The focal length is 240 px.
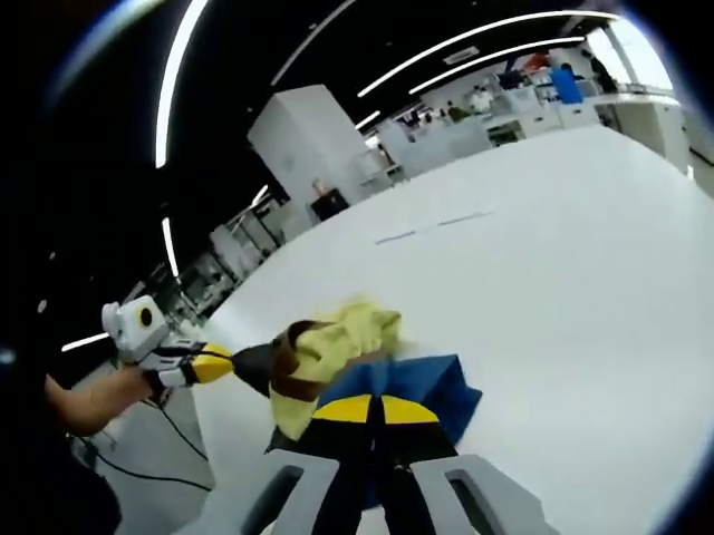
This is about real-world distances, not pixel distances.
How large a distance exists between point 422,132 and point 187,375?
2567 mm

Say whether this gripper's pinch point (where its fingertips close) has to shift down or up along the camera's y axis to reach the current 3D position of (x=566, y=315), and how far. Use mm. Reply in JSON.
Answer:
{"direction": "up", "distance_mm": 31}

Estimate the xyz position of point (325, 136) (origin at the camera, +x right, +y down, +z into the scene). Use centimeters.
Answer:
(-58.5, -194.8, 257.0)

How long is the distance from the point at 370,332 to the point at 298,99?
3.429 m

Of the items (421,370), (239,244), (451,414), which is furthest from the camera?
(239,244)

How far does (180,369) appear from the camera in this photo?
0.180m

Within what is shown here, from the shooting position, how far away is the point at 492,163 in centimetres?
57.9

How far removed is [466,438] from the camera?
0.128m

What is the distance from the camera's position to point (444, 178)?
0.695 metres

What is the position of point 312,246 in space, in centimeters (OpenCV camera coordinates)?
(-25.3, -17.7, 101.2)

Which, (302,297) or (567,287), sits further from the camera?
(302,297)

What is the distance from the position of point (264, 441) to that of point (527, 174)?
2.163 feet

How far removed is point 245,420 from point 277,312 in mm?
333

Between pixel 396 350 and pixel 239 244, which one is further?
pixel 239 244

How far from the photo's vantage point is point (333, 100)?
269.2cm

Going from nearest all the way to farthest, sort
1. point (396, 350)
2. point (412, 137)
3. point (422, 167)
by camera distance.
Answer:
point (396, 350), point (422, 167), point (412, 137)

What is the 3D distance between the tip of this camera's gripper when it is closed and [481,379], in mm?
82

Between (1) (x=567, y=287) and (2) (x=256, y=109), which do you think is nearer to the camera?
(1) (x=567, y=287)

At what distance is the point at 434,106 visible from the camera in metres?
4.735

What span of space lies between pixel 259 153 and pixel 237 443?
147.42 inches

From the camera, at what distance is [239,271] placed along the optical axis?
4972 mm

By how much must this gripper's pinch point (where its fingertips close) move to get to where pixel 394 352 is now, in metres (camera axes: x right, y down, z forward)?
(0.013, 0.012, 0.107)

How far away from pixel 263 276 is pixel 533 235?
4.056 feet

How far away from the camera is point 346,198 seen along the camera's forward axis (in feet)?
9.222

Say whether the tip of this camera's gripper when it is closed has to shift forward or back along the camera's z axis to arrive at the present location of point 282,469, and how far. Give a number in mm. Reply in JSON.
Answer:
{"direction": "back", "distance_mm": 77}

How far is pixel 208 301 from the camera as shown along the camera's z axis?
4244mm

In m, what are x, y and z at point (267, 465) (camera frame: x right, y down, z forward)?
(-0.031, 0.053, 0.050)
